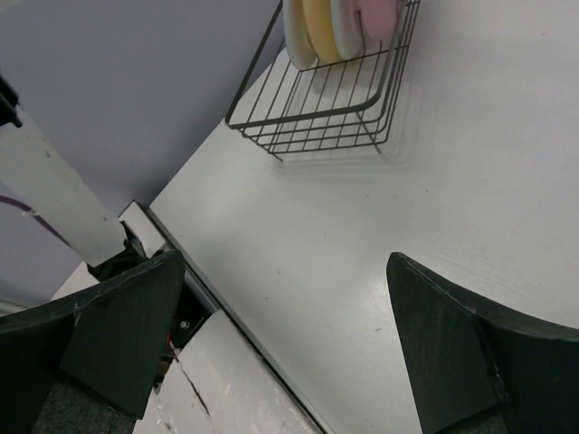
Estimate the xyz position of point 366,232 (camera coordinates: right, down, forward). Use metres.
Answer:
(0.088, 0.023, 0.454)

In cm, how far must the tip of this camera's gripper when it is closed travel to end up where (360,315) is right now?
28.4

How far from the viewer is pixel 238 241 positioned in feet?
1.84

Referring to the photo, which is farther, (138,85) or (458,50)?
(138,85)

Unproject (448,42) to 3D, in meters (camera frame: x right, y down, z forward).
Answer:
(0.234, -0.268, 0.547)

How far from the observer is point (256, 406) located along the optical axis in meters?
0.41

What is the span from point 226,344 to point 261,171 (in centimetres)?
29.1

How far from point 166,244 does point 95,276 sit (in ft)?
0.61

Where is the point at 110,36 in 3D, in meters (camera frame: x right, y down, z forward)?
(-0.332, -0.317, 0.625)

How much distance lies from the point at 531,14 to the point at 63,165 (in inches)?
25.00

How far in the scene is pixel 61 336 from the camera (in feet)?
0.24

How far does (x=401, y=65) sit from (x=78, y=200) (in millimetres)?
498

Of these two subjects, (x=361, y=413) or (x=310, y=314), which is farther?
(x=310, y=314)

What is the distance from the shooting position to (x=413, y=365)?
114mm

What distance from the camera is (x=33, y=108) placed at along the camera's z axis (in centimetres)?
59.9

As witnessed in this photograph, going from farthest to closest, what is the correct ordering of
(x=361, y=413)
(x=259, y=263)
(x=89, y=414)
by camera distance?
(x=259, y=263), (x=361, y=413), (x=89, y=414)

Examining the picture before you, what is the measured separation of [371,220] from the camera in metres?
0.46

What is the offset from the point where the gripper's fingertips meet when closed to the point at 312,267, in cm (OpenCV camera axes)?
(2.6, 5.0, 32.1)

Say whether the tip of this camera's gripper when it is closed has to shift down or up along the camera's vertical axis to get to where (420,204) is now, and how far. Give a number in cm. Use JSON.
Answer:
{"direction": "up", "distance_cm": 3.1}

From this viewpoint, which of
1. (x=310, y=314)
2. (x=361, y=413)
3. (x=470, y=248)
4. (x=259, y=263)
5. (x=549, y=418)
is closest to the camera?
(x=549, y=418)

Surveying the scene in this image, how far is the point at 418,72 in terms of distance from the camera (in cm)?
54.5

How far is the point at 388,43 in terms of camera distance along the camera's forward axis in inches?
22.91

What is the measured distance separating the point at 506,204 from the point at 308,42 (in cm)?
37.2

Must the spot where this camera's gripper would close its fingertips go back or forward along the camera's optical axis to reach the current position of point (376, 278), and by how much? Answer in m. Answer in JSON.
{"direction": "forward", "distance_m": 0.267}

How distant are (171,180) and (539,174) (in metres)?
0.65

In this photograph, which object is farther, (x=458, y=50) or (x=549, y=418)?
(x=458, y=50)

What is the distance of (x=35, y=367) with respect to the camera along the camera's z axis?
0.218 ft
